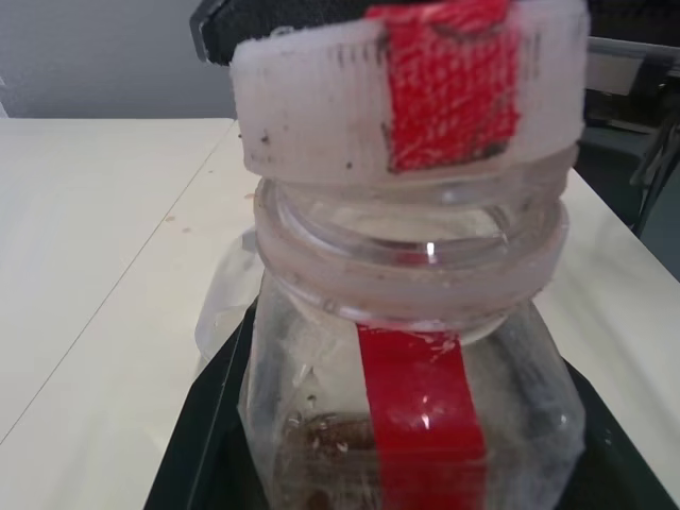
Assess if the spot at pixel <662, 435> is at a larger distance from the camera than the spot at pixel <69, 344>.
No
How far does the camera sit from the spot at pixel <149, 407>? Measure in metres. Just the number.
0.219
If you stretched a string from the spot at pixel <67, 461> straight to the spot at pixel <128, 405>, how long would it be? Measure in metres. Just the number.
0.035
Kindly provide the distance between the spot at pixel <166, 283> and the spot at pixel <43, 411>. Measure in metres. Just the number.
0.106
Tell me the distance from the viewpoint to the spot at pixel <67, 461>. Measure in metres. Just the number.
0.198
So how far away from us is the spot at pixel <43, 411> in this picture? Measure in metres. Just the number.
0.220
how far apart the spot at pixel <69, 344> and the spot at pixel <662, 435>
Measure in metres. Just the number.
0.329
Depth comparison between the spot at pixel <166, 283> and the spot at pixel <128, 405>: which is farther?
spot at pixel <166, 283>
